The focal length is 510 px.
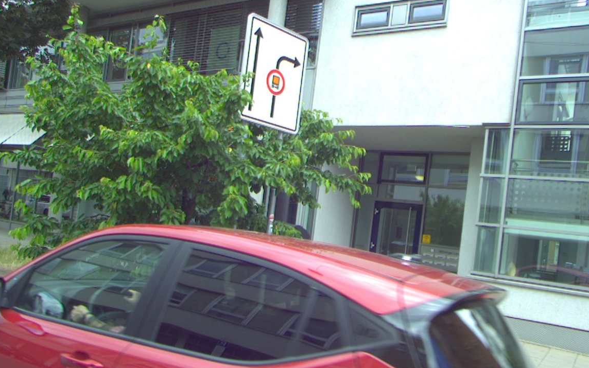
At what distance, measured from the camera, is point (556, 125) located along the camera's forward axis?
8956 mm

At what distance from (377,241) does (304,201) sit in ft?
20.0

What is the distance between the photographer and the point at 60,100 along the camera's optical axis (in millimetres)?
6590

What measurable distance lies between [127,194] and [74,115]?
1194mm

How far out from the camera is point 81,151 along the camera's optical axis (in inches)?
228

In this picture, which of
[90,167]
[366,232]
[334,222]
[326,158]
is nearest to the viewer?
[90,167]

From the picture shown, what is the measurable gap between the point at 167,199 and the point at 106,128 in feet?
4.06

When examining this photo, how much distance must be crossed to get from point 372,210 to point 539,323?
6.83m

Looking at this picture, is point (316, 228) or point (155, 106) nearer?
point (155, 106)

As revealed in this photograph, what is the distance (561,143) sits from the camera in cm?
1483

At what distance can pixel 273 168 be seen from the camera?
19.0 ft

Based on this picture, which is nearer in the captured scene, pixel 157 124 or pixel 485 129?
pixel 157 124

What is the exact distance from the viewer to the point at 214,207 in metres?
6.39

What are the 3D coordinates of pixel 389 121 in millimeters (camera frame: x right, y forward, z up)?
(1959, 10634, 1232)

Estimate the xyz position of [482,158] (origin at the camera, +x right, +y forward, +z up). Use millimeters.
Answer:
(3874, 10531, 493)

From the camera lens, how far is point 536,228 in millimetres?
9167

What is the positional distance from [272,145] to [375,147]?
20.0 feet

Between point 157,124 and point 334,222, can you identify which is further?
point 334,222

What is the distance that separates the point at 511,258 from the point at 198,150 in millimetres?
7570

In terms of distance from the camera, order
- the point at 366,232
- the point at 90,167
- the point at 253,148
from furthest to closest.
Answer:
the point at 366,232 → the point at 90,167 → the point at 253,148

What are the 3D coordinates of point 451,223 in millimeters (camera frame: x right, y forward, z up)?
(4989, 16127, -1221)

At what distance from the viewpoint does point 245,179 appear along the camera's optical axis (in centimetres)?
550

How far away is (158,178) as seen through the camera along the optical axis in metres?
6.22
